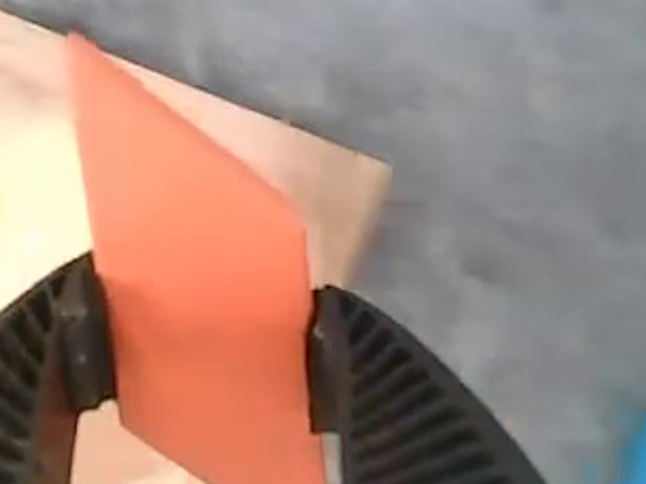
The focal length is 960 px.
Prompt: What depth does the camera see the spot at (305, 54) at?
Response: Approx. 18.6 centimeters.

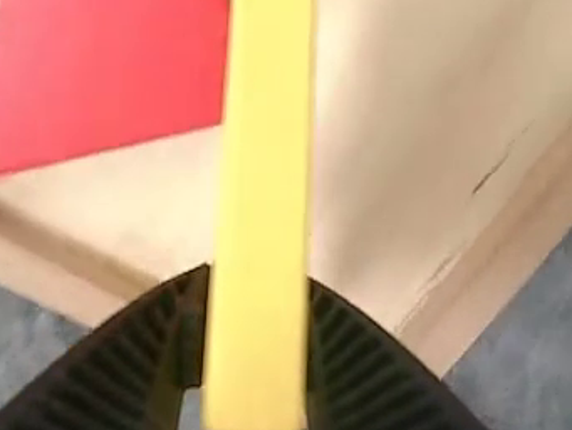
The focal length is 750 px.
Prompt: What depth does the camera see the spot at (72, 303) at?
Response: Approx. 15.6 centimeters.

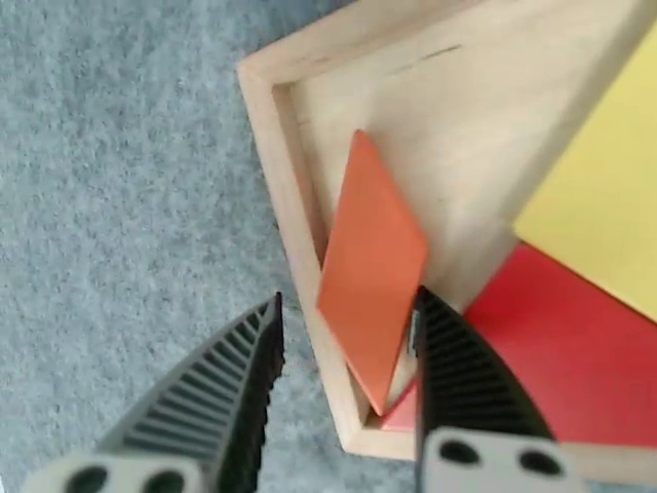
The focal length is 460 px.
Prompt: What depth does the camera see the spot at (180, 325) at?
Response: Approx. 19.6 centimeters.

